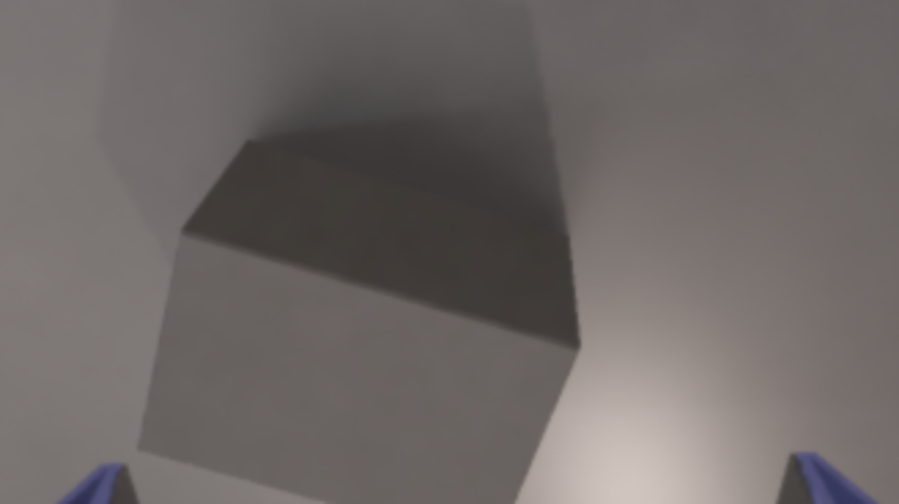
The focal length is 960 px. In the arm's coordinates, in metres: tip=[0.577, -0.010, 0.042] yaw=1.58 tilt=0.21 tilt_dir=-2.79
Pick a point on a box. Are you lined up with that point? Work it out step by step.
Box: at (363, 343)
Going straight down, the gripper lands at: (484, 181)
Error right in the image: about -0.024 m
Error up in the image: about -0.015 m
Image right, in the arm's axes = (cos(yaw), sin(yaw)) = (cos(1.58), sin(1.58)) = (-0.009, 1.000)
Image up, in the arm's axes = (-sin(yaw), cos(yaw)) = (-1.000, -0.009)
Move = error right * image right + error up * image up = -0.024 * (-0.009, 1.000) + (-0.015) * (-1.000, -0.009) = (0.015, -0.024) m
Goal = tip + move = (0.577, -0.010) + (0.015, -0.024) = (0.592, -0.034) m
Distance to move = sqrt(0.015^2 + (-0.024)^2) = 0.028 m
Lined up (within 0.02 m)? 0.028 >= 0.02, so no
